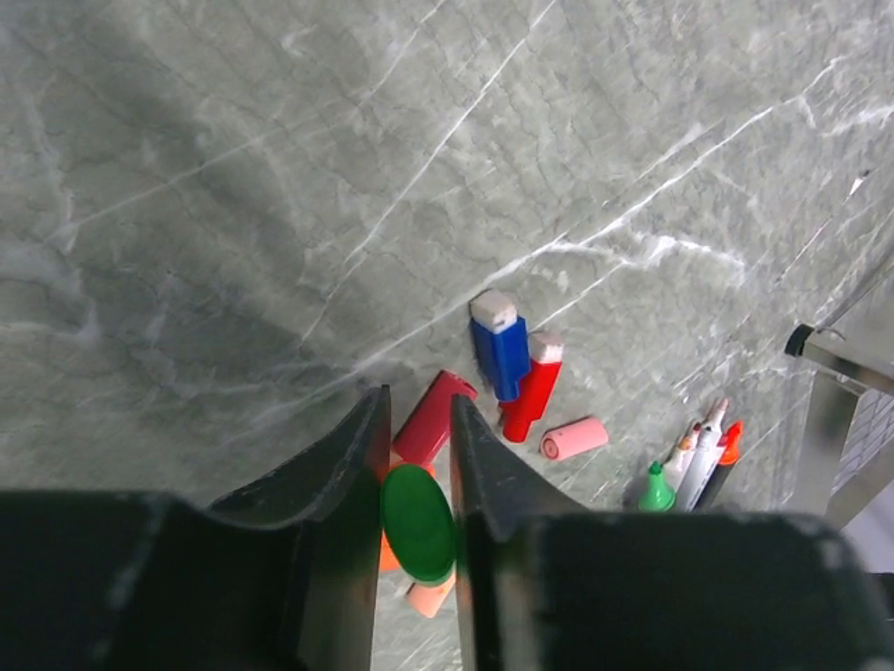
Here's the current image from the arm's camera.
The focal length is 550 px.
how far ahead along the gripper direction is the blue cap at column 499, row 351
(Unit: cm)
2.2 cm

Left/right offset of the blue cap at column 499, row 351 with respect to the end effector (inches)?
Right: 0.9 in

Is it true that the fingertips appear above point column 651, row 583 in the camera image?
Yes

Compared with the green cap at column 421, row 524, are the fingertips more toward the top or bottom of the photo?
Top

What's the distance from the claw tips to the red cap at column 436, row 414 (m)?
0.023 m

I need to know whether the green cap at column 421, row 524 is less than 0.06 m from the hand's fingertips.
Yes

